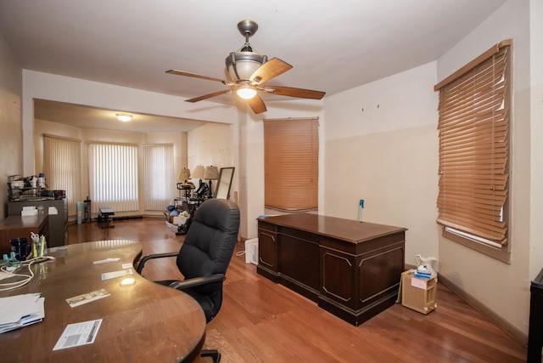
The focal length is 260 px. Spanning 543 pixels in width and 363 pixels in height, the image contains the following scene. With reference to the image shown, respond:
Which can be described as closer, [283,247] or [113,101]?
[283,247]

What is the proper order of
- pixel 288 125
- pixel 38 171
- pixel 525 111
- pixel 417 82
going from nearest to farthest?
1. pixel 525 111
2. pixel 417 82
3. pixel 288 125
4. pixel 38 171

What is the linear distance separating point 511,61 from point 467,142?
0.77m

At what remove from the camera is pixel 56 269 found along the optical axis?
1520 mm

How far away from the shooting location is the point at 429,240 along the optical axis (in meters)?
3.26

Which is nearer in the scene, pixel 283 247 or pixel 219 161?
pixel 283 247

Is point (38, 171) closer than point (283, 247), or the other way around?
point (283, 247)

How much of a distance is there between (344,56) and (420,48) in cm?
83

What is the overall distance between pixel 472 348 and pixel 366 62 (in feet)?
10.1

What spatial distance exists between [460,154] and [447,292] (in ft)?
5.10

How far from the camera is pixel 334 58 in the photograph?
10.2 ft

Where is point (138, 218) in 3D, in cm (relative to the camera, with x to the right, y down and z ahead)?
(-421, 116, 809)

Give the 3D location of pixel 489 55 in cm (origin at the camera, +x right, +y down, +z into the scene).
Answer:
(195, -112, 228)

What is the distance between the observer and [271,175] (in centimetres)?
490

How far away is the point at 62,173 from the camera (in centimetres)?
680

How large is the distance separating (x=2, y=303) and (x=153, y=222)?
22.4 feet

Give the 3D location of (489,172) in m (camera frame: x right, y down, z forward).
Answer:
(1.98, -0.08, 2.32)

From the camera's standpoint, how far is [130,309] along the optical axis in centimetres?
107

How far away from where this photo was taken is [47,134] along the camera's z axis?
6.35 m

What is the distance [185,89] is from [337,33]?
8.57 feet

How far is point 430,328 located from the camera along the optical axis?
2.22m

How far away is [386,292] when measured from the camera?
2561 mm

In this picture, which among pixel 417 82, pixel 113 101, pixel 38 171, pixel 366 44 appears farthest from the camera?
pixel 38 171
